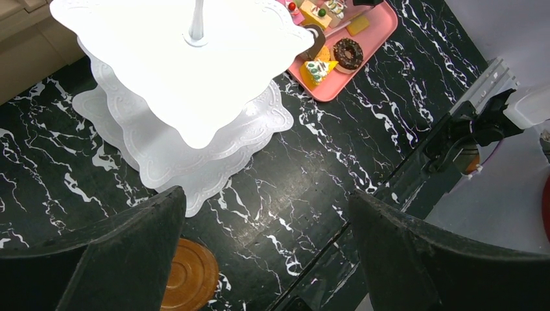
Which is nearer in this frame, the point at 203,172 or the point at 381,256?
the point at 381,256

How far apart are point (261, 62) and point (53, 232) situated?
1.265ft

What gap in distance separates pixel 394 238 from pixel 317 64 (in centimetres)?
46.7

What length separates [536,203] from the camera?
0.714 meters

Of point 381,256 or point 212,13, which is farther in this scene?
point 212,13

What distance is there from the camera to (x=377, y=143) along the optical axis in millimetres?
584

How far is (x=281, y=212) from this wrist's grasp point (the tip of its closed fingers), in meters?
0.360

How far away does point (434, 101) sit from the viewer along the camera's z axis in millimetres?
649

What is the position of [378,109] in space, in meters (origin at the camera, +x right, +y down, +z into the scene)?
(0.231, -0.103, 0.596)

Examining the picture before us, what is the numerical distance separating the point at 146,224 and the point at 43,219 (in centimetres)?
40.2

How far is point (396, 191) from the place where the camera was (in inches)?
23.01

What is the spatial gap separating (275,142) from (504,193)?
603 millimetres

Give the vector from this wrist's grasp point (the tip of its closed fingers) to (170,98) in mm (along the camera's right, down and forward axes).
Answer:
(-72, -62, 61)

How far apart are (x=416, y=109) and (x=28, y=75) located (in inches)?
27.71

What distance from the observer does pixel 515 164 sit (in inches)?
27.94

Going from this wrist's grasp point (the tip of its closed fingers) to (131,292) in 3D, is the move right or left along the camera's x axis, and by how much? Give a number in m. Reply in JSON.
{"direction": "left", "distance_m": 0.044}

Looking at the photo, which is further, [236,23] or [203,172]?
[203,172]

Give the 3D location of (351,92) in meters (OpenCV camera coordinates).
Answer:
(0.168, -0.135, 0.580)

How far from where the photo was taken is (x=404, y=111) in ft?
2.027

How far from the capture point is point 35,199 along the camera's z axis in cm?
39.0

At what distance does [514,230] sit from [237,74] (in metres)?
0.808

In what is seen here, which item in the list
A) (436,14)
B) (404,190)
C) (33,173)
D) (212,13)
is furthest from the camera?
(436,14)

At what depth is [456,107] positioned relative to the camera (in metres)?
0.669

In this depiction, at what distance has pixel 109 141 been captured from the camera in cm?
42.0

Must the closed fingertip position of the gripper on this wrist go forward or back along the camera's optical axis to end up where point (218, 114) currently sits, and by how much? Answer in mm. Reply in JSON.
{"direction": "forward", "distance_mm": 67}

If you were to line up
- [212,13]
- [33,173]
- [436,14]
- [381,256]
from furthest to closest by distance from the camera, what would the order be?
[436,14]
[33,173]
[212,13]
[381,256]

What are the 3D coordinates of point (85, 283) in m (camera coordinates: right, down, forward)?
(-0.046, 0.031, 0.069)
